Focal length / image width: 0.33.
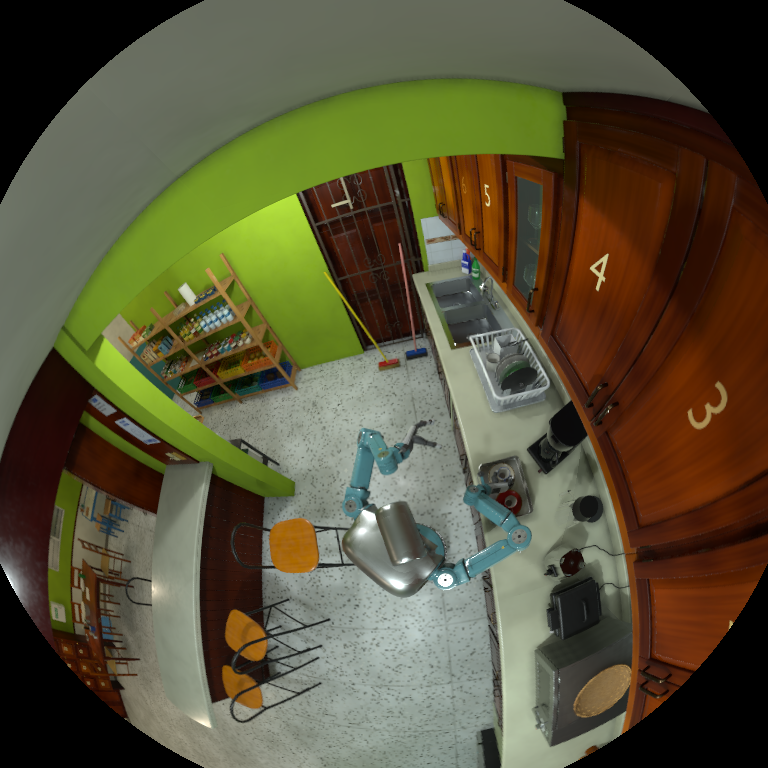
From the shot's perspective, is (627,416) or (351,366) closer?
(627,416)

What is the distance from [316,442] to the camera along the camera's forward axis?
8.328ft

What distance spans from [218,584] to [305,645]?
36.60 inches

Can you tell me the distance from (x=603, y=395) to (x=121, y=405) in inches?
82.51

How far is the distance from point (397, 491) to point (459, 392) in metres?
1.116

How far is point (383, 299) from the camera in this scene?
8.677 feet

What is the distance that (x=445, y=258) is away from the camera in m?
2.182

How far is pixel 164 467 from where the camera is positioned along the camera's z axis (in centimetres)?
164.5

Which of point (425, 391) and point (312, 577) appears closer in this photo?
point (312, 577)

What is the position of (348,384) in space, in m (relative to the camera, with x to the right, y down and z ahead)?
(-0.405, 0.006, 2.897)

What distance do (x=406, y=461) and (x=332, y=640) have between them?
1799 mm

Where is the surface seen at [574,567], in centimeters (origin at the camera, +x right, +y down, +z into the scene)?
(77.9, 75.0, 64.2)

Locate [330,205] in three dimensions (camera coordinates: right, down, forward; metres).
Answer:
(-0.458, -1.529, 1.786)

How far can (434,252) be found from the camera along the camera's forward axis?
212.9 centimetres

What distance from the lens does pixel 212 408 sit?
3.293 m

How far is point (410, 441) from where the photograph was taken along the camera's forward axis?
874 millimetres

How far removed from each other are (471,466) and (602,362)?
0.840 meters

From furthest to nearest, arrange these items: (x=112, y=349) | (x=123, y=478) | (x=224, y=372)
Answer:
(x=224, y=372)
(x=123, y=478)
(x=112, y=349)

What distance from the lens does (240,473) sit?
1.670 meters

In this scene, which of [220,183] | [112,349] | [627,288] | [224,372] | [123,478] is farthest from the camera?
[224,372]

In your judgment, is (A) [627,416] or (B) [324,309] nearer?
(A) [627,416]

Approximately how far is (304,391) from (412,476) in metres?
1.667

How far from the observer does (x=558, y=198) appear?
451 millimetres
